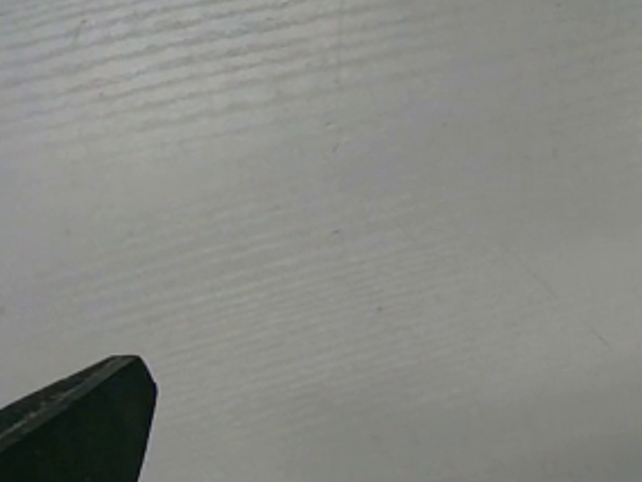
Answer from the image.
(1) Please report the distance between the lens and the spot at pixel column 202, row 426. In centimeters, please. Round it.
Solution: 27 centimeters, roughly.
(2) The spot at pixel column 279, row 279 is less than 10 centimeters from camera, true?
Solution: nope
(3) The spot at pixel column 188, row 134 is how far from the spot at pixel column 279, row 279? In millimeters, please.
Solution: Roughly 50 millimeters.
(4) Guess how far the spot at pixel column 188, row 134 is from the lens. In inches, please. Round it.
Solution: Estimated at 10 inches.
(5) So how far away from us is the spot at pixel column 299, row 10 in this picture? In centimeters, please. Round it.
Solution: Depth: 26 centimeters.
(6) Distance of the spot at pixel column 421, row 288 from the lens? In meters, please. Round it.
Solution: I'd say 0.26 meters.
